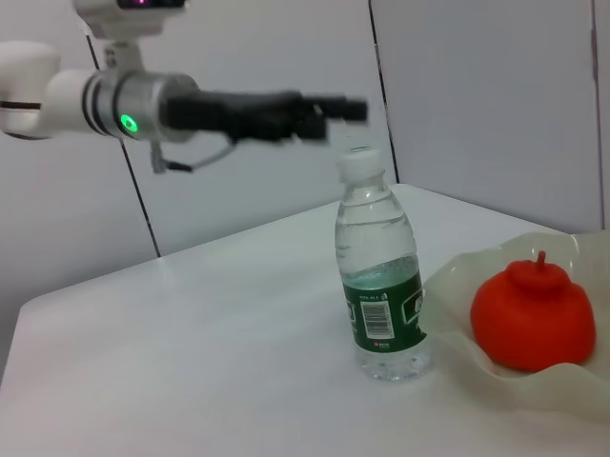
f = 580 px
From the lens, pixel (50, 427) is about 0.491 metres away.
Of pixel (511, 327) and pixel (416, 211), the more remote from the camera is pixel (416, 211).
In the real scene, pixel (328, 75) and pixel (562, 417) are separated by 0.632 metres, point to point.
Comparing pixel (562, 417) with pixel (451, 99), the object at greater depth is pixel (451, 99).
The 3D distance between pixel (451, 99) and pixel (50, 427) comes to 0.596 metres.
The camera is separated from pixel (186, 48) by 0.803 metres.
